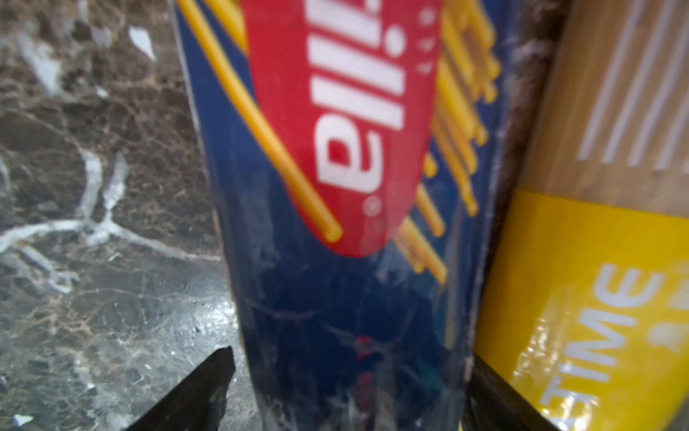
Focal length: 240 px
Query: Straight-line distance, the spot located at column 596, row 279 to the dark blue Barilla box located at column 336, row 187?
Result: Roughly 87 millimeters.
Query: Depth estimate for point column 209, row 256, please.
Result: About 92 millimeters from the camera.
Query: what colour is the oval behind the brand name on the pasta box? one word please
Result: red
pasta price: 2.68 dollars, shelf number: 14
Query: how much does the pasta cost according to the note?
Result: 2.68 dollars
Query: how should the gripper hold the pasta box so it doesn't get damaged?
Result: gently by its sides, without crushing
Query: What distance is the dark blue Barilla box located at column 336, row 187 from the camera at?
Result: About 42 millimeters from the camera.
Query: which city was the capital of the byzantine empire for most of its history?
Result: constantinople
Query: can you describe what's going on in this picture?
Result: a dark blue barilla pasta box is seen up close, with dark gripper fingers near its lower end. next to it on the right is a tan and yellow package with white lettering. the surface behind them is dark and marbled with pale veins.
